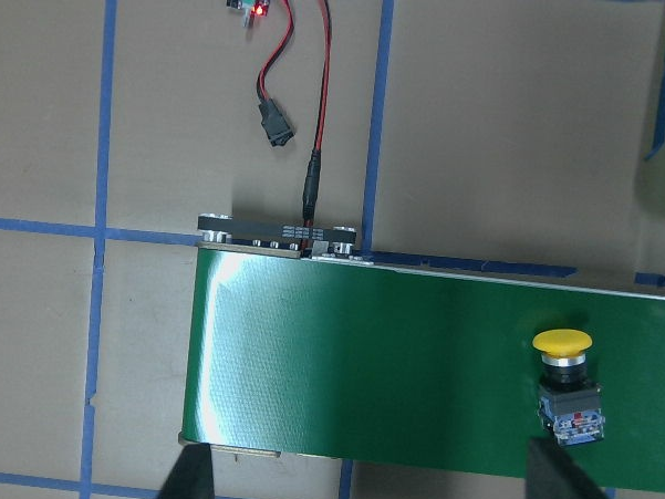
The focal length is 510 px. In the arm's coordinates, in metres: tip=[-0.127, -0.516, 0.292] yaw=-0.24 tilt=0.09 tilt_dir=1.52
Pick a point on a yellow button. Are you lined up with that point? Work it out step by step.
Yellow button: at (561, 342)
Where the gripper would land: (349, 335)
Error right in the image ≈ 0.152 m
Error up in the image ≈ -0.006 m
Image right, in the arm's axes = (cos(yaw), sin(yaw)) = (cos(-0.24), sin(-0.24)) = (0.971, -0.238)
Image up, in the arm's axes = (-sin(yaw), cos(yaw)) = (0.238, 0.971)
Move = error right × image right + error up × image up = 0.152 × (0.971, -0.238) + (-0.006) × (0.238, 0.971) = (0.146, -0.042) m
New position = tip + move = (-0.127, -0.516) + (0.146, -0.042) = (0.019, -0.558) m
Distance to move = √(0.146² + (-0.042)²) = 0.152 m
Lined up (within 0.02 m)? 0.152 ≥ 0.02, so no
